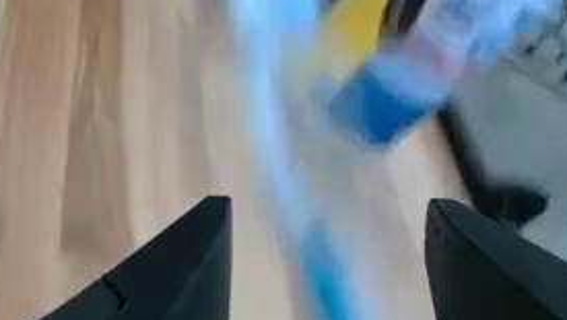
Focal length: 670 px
<question>Quick one: depth of the spot at column 118, row 69?
[A] 81.1 cm
[B] 167.0 cm
[C] 39.3 cm</question>
<answer>C</answer>
<question>what is distance of the spot at column 462, row 283 to the camera
[A] 14.9 cm
[B] 9.1 cm
[C] 24.7 cm</question>
<answer>B</answer>
<question>Is the spot at column 339, row 201 set back farther from the camera than the spot at column 547, row 178?
[A] No
[B] Yes</question>
<answer>A</answer>
<question>i need the depth for the spot at column 95, row 205
[A] 18.8 cm
[B] 11.0 cm
[C] 6.4 cm
[D] 32.4 cm</question>
<answer>D</answer>
<question>I need to know which is nearer the camera, the spot at column 75, row 257 or the spot at column 355, row 60.
[A] the spot at column 355, row 60
[B] the spot at column 75, row 257</question>
<answer>B</answer>
<question>Estimate, in the real 3D scene, the distance from the spot at column 462, row 283 to the spot at column 75, row 257.
[A] 24.1 cm
[B] 3.4 cm
[C] 6.5 cm
[D] 12.5 cm</question>
<answer>A</answer>
<question>What's the length of the vector from the spot at column 547, row 178 to the spot at column 118, row 69?
[A] 201.3 cm
[B] 762.9 cm
[C] 313.9 cm
[D] 489.4 cm</question>
<answer>C</answer>
